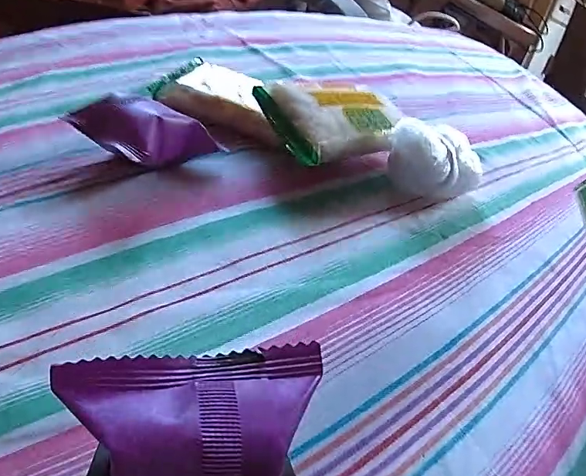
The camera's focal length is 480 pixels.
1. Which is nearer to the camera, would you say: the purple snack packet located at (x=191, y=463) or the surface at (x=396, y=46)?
the purple snack packet located at (x=191, y=463)
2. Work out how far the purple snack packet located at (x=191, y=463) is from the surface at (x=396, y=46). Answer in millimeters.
538 mm
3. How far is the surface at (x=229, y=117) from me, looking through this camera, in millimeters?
268 mm
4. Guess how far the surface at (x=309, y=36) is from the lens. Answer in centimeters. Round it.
46 cm
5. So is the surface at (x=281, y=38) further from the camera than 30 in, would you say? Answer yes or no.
no
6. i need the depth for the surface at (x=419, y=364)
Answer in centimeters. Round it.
18 cm
